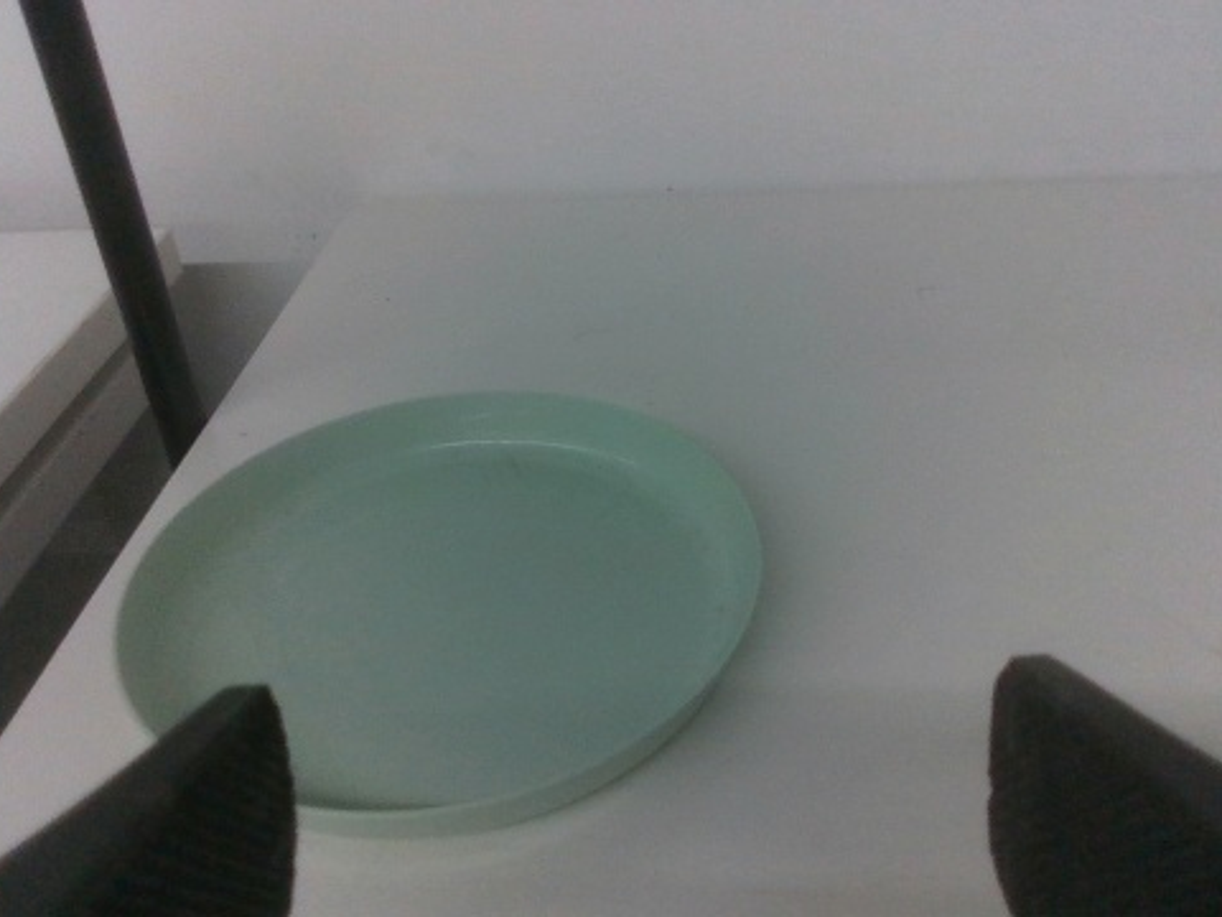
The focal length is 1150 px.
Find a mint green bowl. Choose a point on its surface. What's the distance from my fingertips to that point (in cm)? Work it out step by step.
Where the fingertips would meet: at (650, 758), depth ≈ 11.9 cm
Mint green bowl: at (469, 564), depth ≈ 36.8 cm
Forward = object depth − fingertip depth = 36.8 − 11.9 = 24.9 cm
Right of the fingertips ≈ -4.9 cm
Down from the fingertips ≈ 0.3 cm
Total distance = √(forward² + right² + down²) = √(24.9² + (-4.9)² + 0.3²) = 25.4 cm
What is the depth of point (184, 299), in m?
0.667
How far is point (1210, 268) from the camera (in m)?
0.523
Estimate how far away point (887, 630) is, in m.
0.332
